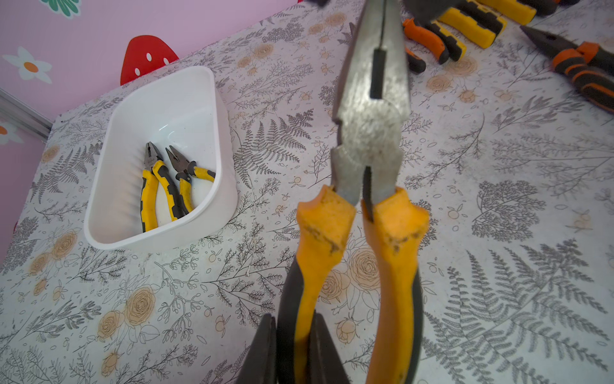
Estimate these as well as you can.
the spot at pixel (x=198, y=175) z-depth (inches): 11.3
the spot at pixel (x=297, y=269) z-depth (inches): 2.8
the spot at pixel (x=416, y=39) z-depth (inches): 12.3
the spot at pixel (x=503, y=135) z-depth (inches): 8.8
the spot at pixel (x=83, y=251) z-depth (inches): 11.8
the spot at pixel (x=110, y=108) z-depth (inches): 17.8
